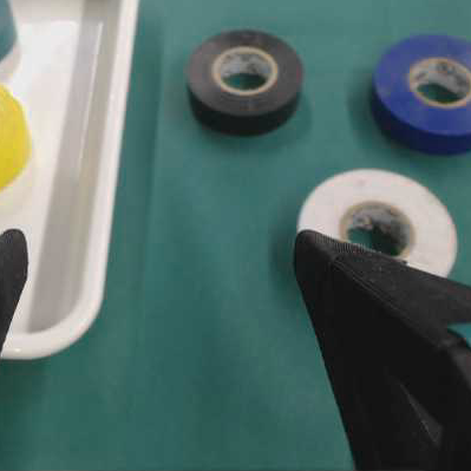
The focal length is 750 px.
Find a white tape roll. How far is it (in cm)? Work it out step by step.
Pixel: (374, 201)
Edge pixels: (313, 191), (456, 237)
Span in the image = sqrt((456 - 313)^2 + (237 - 191)^2) = 150 px
Actual span ≈ 7.3 cm
Depth = focal length * actual span / span in the image = 750 * 7.3 / 150 = 36.5 cm
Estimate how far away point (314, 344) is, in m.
0.36
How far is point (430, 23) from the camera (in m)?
0.48
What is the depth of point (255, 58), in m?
0.45
